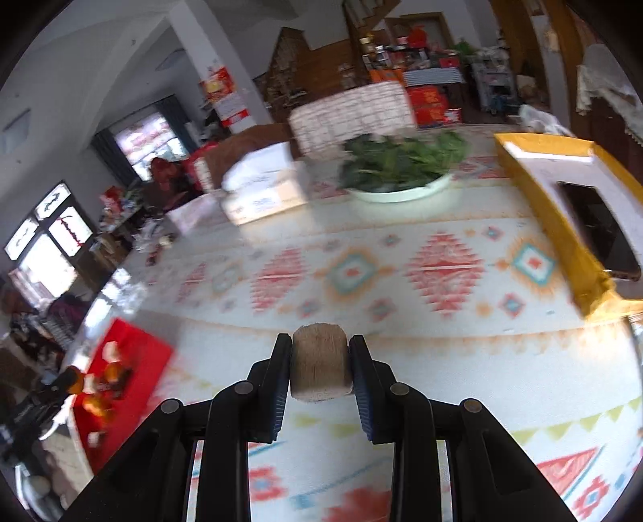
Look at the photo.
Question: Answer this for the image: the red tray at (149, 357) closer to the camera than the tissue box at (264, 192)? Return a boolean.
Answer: True

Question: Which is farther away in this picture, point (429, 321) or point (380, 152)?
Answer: Looking at point (429, 321) and point (380, 152), the one further back is point (380, 152).

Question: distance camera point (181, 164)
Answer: Point (181, 164) lies at roughly 3.096 meters from the camera.

